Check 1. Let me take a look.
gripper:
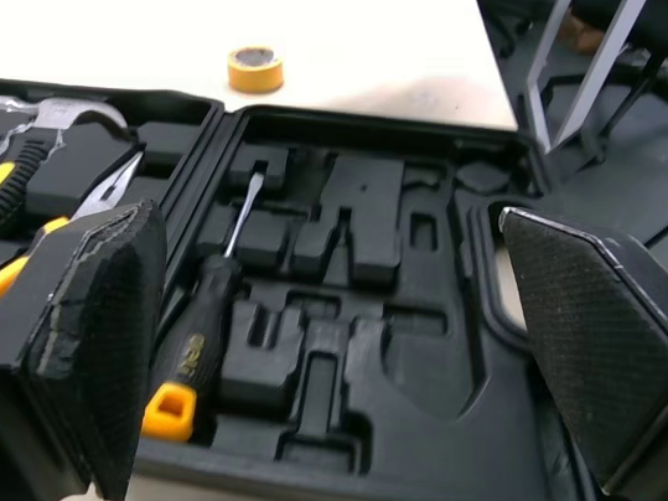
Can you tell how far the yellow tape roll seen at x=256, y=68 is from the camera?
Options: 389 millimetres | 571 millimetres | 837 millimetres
389 millimetres
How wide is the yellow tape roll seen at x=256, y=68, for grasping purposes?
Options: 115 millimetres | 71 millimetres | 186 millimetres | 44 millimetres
44 millimetres
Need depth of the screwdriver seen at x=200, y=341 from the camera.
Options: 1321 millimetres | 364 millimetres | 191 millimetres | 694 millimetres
191 millimetres
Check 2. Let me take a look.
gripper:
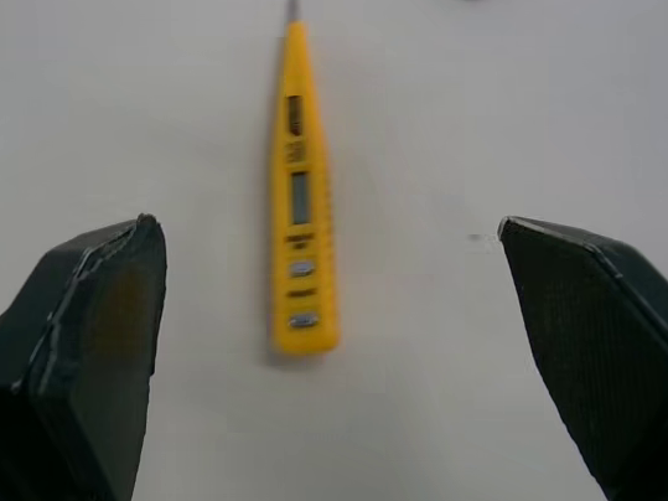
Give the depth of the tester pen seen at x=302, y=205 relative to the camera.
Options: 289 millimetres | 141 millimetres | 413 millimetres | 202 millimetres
141 millimetres
